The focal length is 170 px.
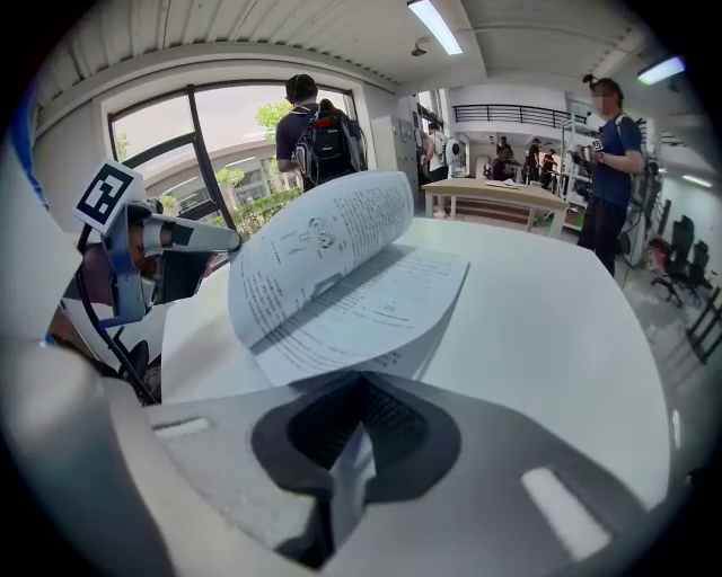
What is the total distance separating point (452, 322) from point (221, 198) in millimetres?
2401

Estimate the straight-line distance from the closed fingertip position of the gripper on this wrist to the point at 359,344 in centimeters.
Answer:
4.0

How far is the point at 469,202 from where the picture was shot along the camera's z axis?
292.6 centimetres

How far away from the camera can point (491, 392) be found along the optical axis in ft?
0.303

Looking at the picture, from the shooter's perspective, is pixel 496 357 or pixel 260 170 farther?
pixel 260 170

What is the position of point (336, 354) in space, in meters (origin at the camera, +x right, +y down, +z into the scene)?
(-0.021, 0.056, 0.140)

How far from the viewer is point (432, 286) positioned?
0.191 metres

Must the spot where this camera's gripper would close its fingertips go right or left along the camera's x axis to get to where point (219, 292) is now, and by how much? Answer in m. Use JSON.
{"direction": "left", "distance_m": 0.285}

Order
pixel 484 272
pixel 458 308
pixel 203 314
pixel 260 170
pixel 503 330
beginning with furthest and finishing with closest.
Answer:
pixel 260 170, pixel 203 314, pixel 484 272, pixel 458 308, pixel 503 330

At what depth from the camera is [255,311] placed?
15.4cm

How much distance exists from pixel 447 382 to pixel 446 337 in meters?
0.041

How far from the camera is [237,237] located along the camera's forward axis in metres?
0.165

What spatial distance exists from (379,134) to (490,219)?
2.588m

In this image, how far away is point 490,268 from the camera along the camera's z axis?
202 millimetres

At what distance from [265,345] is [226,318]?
0.122m

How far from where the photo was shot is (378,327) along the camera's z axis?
0.519 ft

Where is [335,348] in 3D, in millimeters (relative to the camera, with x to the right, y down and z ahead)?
(-22, 52, 145)

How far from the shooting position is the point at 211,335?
0.633 feet

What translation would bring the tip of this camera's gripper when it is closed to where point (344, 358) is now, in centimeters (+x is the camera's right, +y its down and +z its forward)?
(-0.7, 0.5, 3.0)

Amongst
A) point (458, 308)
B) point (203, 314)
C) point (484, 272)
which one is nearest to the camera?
point (458, 308)

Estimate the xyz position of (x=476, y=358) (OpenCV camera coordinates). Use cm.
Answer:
(9.3, 5.5, 11.6)

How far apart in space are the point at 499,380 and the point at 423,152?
4925 mm

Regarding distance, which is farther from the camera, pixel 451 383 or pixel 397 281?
pixel 397 281

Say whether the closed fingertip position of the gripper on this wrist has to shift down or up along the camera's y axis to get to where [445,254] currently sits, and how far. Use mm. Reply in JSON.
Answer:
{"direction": "up", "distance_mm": 109}

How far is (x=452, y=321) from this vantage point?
0.490ft

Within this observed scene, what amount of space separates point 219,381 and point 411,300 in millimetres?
222

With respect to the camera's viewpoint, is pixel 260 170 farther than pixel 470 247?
Yes
